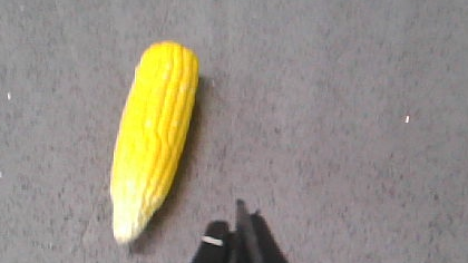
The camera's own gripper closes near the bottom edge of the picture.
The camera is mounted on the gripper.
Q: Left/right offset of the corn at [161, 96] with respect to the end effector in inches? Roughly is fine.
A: 2 to the left
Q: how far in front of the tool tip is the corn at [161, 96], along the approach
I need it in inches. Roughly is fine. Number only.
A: 11
